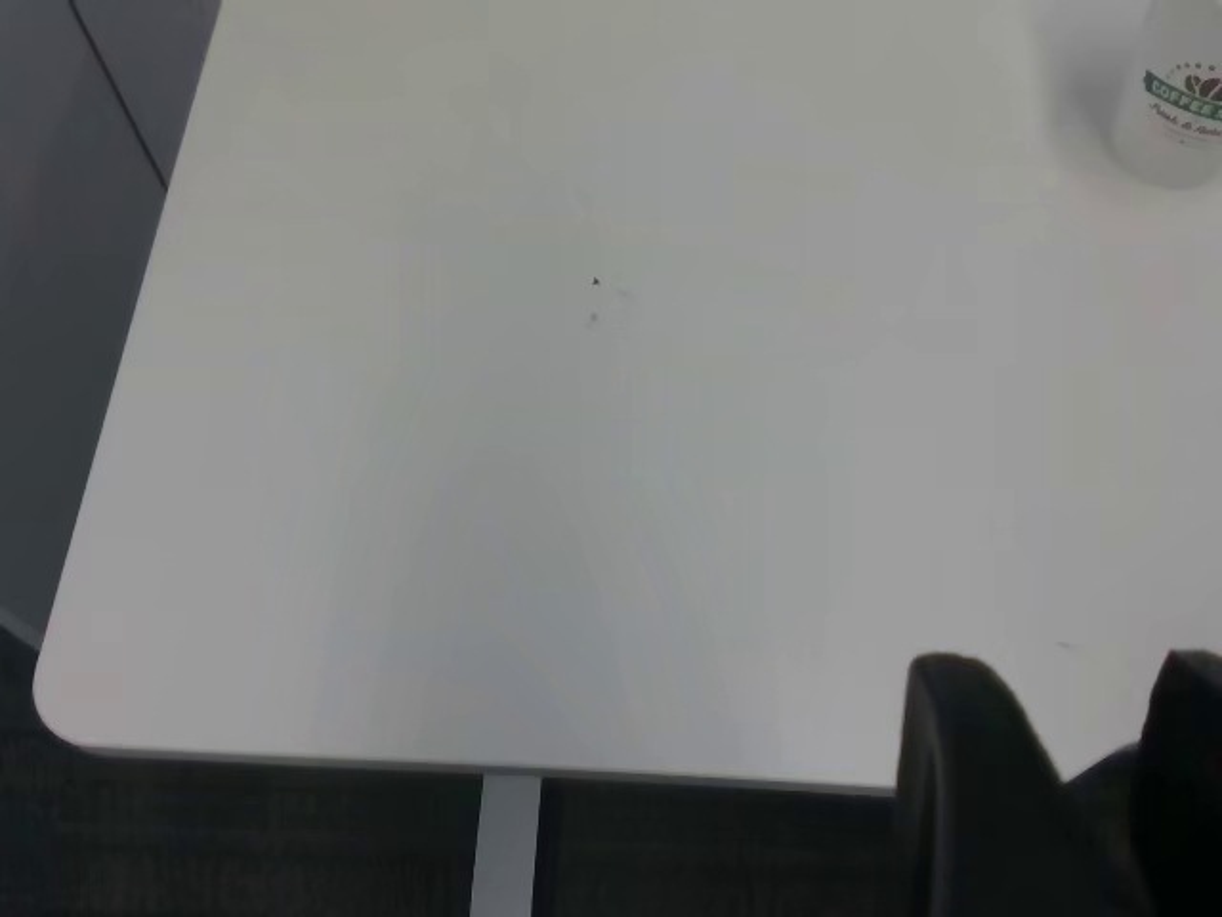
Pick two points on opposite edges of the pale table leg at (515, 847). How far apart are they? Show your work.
True span ≈ 5.7 cm
Edge pixels: (479, 845), (536, 849)
Span in pixels = √((536 - 479)² + (849 - 845)²) = 57 px
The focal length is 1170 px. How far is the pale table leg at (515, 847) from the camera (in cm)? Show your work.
Depth = focal length · true span / span in pixels = 1170 · 5.7 / 57 = 117.0 cm
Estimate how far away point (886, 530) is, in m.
0.507
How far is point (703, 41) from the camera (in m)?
0.635
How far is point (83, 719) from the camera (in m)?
0.469
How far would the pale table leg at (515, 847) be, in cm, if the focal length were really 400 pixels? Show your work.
Depth = focal length · true span / span in pixels = 400 · 5.7 / 57 = 40.0 cm
